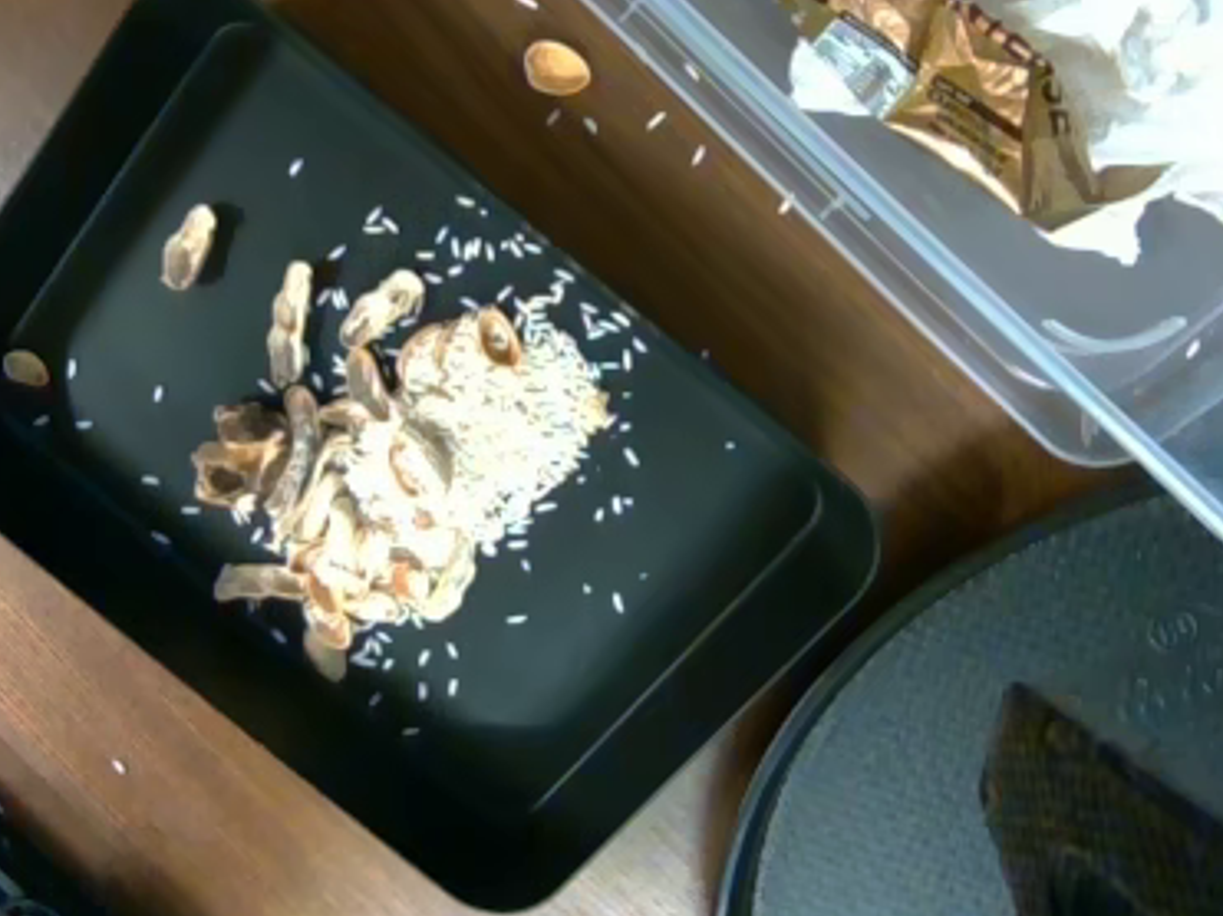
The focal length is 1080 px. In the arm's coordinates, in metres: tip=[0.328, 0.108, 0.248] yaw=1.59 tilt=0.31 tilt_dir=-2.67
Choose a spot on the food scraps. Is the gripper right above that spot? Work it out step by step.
Food scraps: at (357, 449)
Spot straight below the gripper: (586, 337)
Gap right in the picture ≈ -0.074 m
Gap up in the picture ≈ -0.039 m
Picture right, in the arm's axes = (cos(yaw), sin(yaw)) = (cos(1.59), sin(1.59)) = (-0.019, 1.000)
Picture up, in the arm's axes = (-sin(yaw), cos(yaw)) = (-1.000, -0.019)
Move = gap right × picture right + gap up × picture up = -0.074 × (-0.019, 1.000) + (-0.039) × (-1.000, -0.019) = (0.040, -0.073) m
Goal = tip + move = (0.328, 0.108) + (0.040, -0.073) = (0.368, 0.035) m
Length of the move = √(0.040² + (-0.073)²) = 0.083 m
Lined up (within 0.02 m)? 0.083 ≥ 0.02, so no
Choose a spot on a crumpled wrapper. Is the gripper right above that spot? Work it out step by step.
Crumpled wrapper: at (1135, 4)
Spot straight below the gripper: (586, 337)
Gap right in the picture ≈ 0.142 m
Gap up in the picture ≈ 0.096 m
Picture right, in the arm's axes = (cos(yaw), sin(yaw)) = (cos(1.59), sin(1.59)) = (-0.019, 1.000)
Picture up, in the arm's axes = (-sin(yaw), cos(yaw)) = (-1.000, -0.019)
Move = gap right × picture right + gap up × picture up = 0.142 × (-0.019, 1.000) + 0.096 × (-1.000, -0.019) = (-0.099, 0.140) m
Goal = tip + move = (0.328, 0.108) + (-0.099, 0.140) = (0.229, 0.248) m
Length of the move = √((-0.099)² + 0.140²) = 0.171 m
Lined up (within 0.02 m)? 0.171 ≥ 0.02, so no
